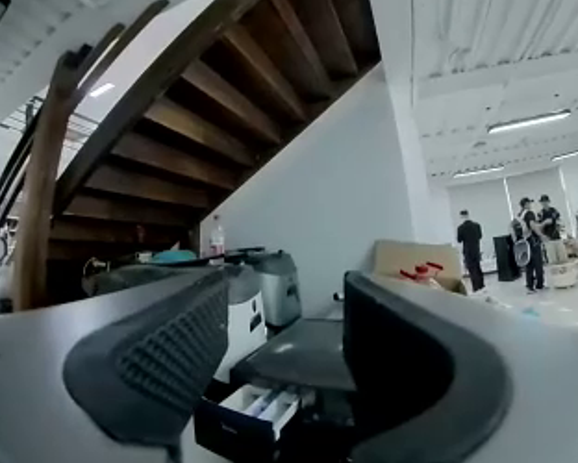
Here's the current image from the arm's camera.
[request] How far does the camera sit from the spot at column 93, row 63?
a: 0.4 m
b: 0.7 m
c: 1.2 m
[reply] c
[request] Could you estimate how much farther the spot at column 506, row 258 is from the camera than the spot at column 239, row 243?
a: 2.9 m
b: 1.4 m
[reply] a
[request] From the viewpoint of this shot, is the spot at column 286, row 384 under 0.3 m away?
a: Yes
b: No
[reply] b
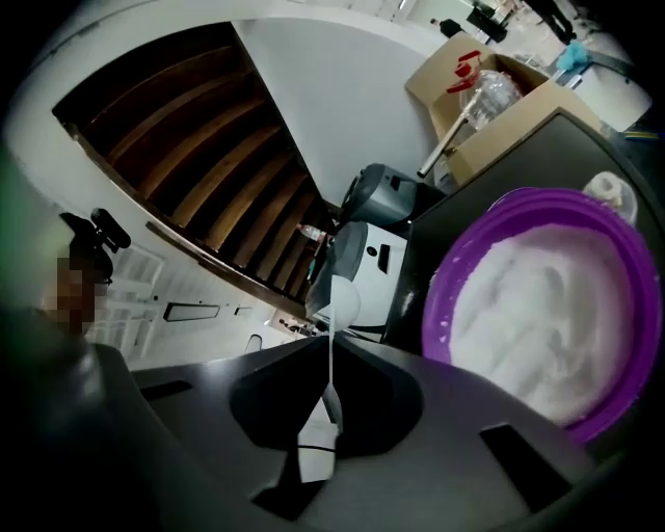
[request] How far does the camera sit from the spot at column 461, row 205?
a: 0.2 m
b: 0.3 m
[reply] b
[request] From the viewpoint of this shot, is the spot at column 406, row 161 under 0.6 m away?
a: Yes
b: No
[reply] b
